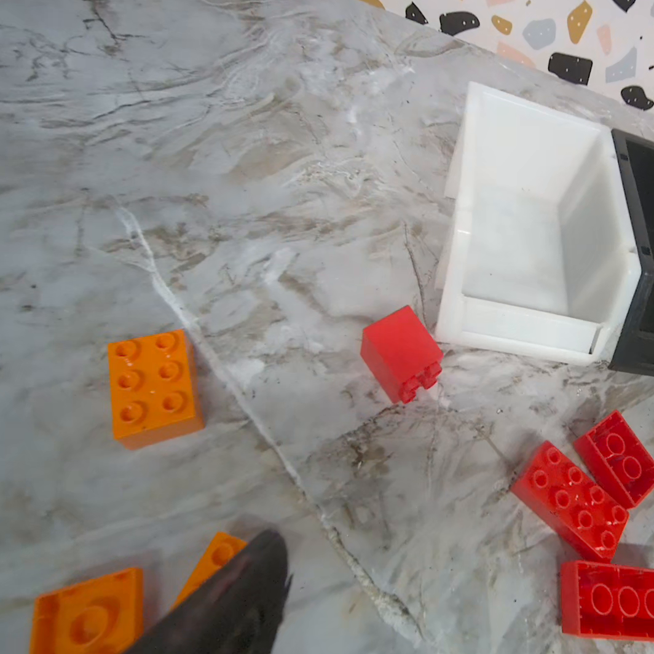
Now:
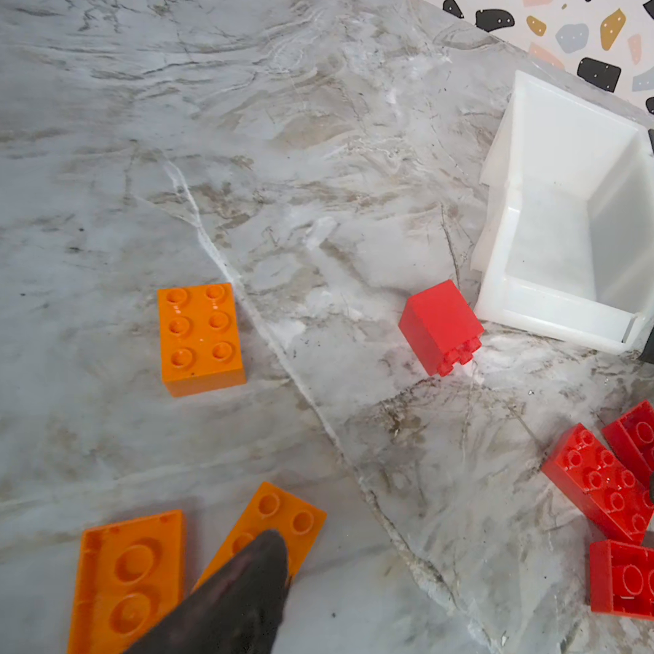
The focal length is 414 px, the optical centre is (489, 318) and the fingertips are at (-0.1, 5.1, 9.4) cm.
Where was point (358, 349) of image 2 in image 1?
[319, 382]
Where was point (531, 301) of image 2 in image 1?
[491, 320]
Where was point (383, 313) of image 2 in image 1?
[345, 343]
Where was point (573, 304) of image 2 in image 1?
[534, 319]
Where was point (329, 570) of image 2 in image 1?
[291, 613]
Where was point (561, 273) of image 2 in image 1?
[531, 283]
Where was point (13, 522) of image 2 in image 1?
out of view
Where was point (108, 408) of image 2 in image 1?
[64, 467]
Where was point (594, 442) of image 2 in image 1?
[562, 460]
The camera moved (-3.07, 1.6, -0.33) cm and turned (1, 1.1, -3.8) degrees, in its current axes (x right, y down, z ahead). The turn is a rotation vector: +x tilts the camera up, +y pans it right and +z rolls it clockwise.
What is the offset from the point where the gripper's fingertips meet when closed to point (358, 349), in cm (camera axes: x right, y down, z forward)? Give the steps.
In image 1: (319, 382)
Lens distortion: small
Corrected for the turn = (319, 382) rotated by (-1, -1.1, 3.8) degrees = (305, 378)
Disparity in x = 305 - 358 = -53 px
Pixels from centre = 305 - 489 = -184 px
Depth = (focal length · move right - pixels from centre · move ahead) / disparity = (414 · (-3.07) - (-184) · (-0.33)) / (-53) = (-1270.98 - 60.72) / (-53) = -1331.7 / (-53) = 25.1 cm
Right of the camera ≈ -7.9 cm
Down from the camera ≈ 1.7 cm
Offset = (right, down, depth) - fingertips = (-7.9, 1.7, 25.1) - (-0.1, 5.1, 9.4) = (-7.8, -3.4, 15.7) cm
Would the fingertips close on that exact spot? no
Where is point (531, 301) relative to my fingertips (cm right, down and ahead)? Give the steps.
In image 1: (491, 320)
Lens distortion: small
Corrected for the turn = (491, 320) rotated by (-1, -1.1, 3.8) degrees = (483, 327)
Disparity in x = 483 - 531 = -48 px
Pixels from centre = 483 - 489 = -6 px
Depth = (focal length · move right - pixels from centre · move ahead) / disparity = (414 · (-3.07) - (-6) · (-0.33)) / (-48) = (-1270.98 - 1.98) / (-48) = -1272.96 / (-48) = 26.5 cm
Right of the camera = (x - centre x) · depth / focal length = (531 - 489) · 26.5 / 414 = 2.7 cm
Down from the camera = (y - centre y) · depth / focal length = (301 - 318) · 26.5 / 414 = -1.1 cm
Offset = (right, down, depth) - fingertips = (2.7, -1.1, 26.5) - (-0.1, 5.1, 9.4) = (2.8, -6.2, 17.1) cm
Would the fingertips close on that exact spot? no
